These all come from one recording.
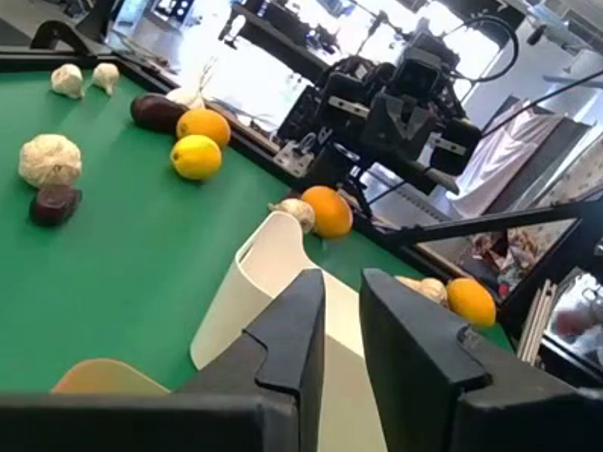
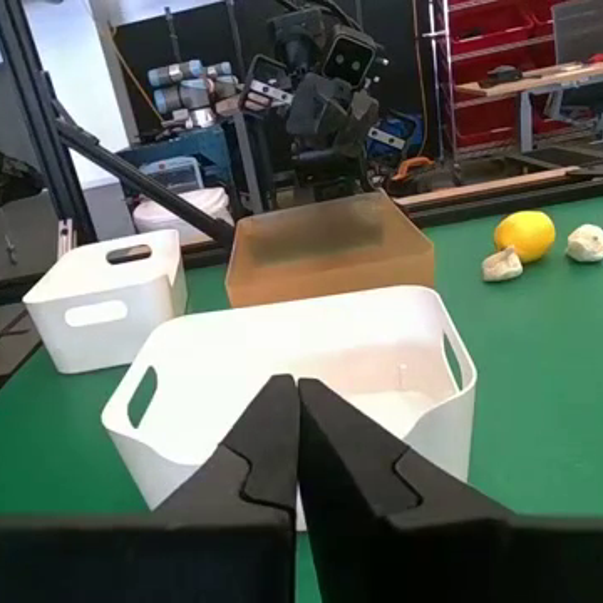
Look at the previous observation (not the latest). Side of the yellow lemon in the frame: left.
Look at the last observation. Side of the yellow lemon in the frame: right.
